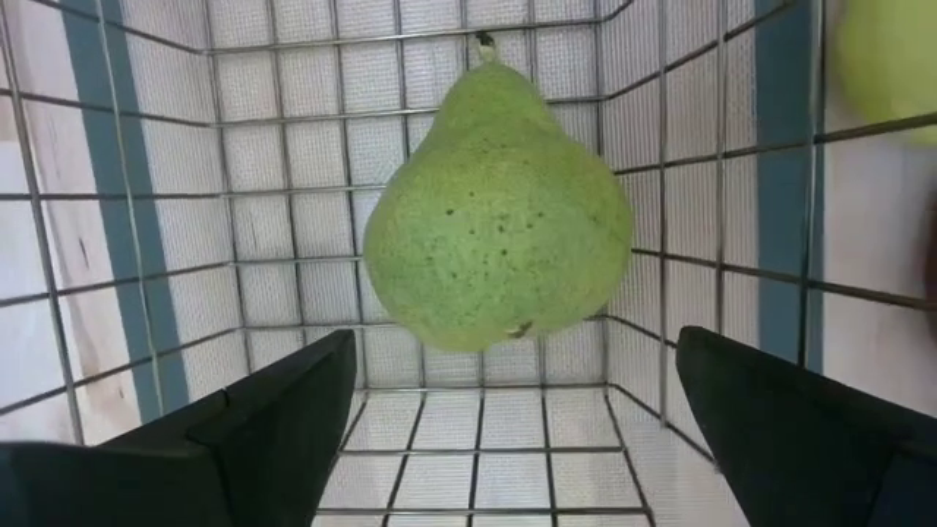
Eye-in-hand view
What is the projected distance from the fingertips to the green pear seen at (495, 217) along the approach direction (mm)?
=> 14 millimetres.
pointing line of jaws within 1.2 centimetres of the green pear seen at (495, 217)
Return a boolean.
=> False
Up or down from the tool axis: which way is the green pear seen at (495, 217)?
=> Up.
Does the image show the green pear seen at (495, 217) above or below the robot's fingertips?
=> Above.
